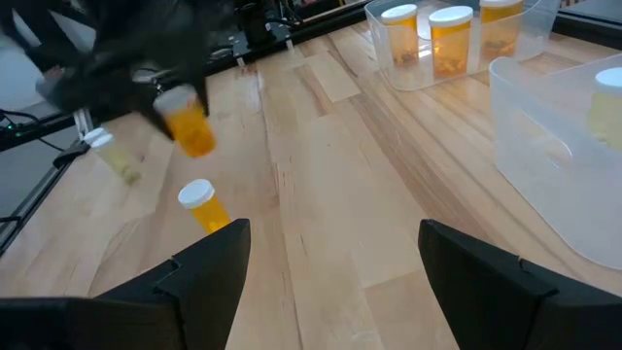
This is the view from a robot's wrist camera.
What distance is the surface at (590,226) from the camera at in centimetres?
About 16.9 centimeters

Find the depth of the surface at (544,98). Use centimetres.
About 22.4 centimeters

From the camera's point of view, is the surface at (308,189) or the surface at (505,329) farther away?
The surface at (308,189)

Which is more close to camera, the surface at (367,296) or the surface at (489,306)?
The surface at (489,306)

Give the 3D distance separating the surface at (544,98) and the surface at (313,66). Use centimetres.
About 37.8 centimeters

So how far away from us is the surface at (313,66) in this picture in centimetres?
About 53.9 centimeters

